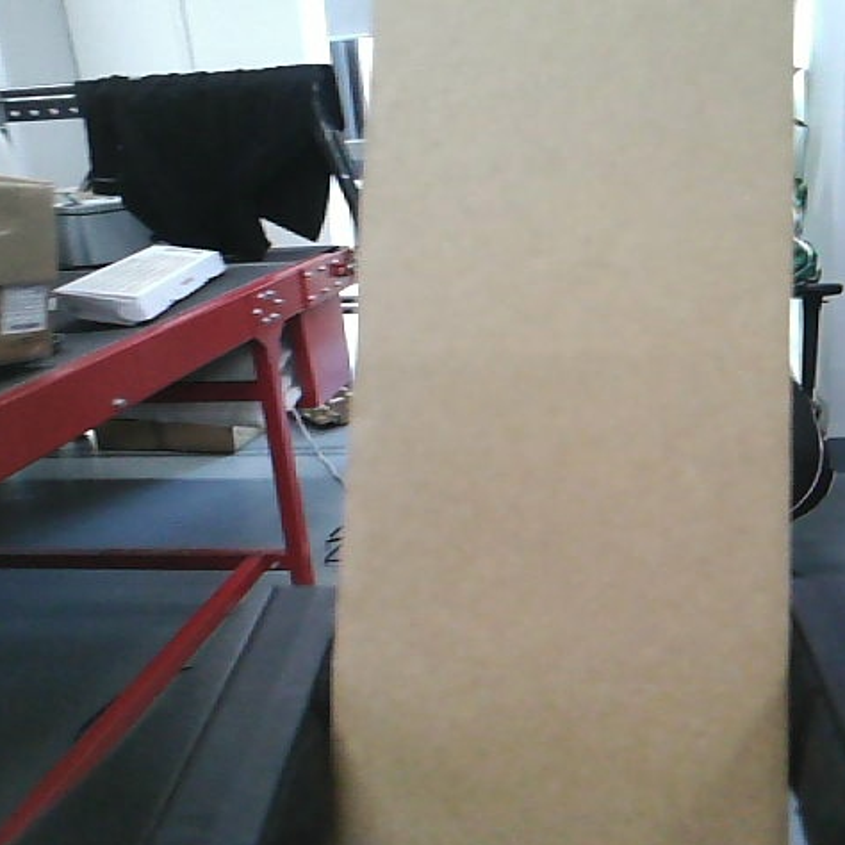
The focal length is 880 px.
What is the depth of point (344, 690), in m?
0.087
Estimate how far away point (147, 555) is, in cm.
202.1
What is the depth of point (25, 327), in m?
1.233
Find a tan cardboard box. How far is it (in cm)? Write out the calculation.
Position in the image: (571, 448)
Opposite edges: (351, 426), (788, 429)
Size in the image = sqrt((788 - 351)^2 + (429 - 426)^2) = 437 px
Physical size ≈ 4.4 cm
Distance = focal length * physical size / size in the image = 880 * 4.4 / 437 = 8.9 cm
